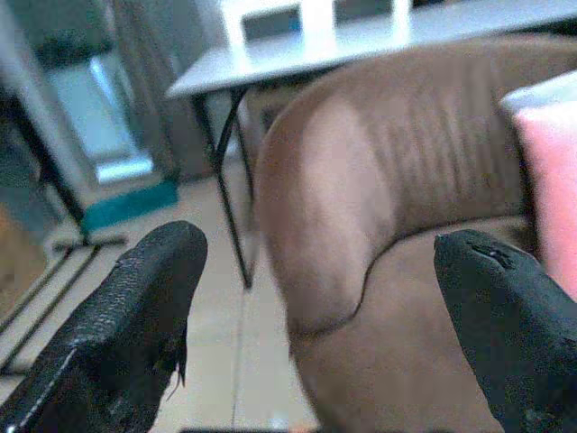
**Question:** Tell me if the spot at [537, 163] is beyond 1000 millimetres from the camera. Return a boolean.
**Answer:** false

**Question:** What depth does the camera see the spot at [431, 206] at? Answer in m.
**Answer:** 0.798 metres

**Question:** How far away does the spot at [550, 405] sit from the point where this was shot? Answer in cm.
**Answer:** 6.2 centimetres

